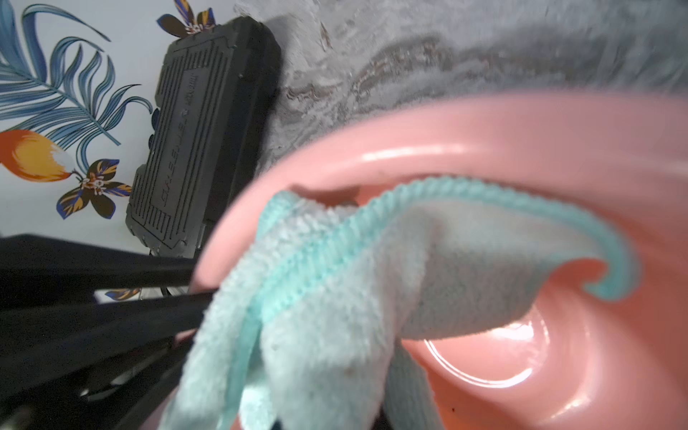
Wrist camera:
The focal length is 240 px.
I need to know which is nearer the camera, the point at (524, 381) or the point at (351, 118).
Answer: The point at (524, 381)
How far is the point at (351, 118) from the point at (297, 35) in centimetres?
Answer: 19.2 cm
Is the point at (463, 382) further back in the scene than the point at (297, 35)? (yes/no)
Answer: No
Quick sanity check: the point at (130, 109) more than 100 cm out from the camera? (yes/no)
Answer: No
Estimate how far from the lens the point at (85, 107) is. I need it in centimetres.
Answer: 42.1 cm
